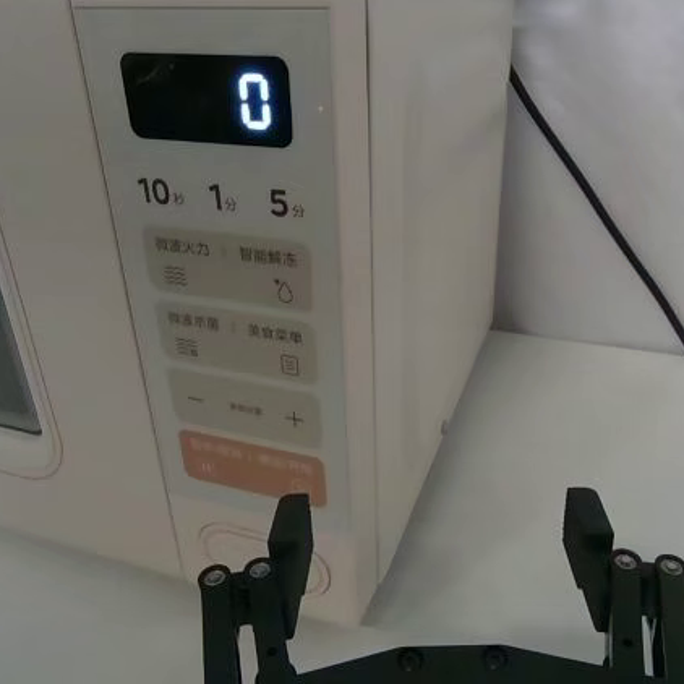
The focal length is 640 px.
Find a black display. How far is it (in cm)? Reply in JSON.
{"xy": [211, 99], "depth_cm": 17.7}
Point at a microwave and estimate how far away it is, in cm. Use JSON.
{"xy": [193, 196], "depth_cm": 19.2}
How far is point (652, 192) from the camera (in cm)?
44.2
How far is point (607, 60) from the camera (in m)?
0.41
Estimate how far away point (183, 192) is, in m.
0.19
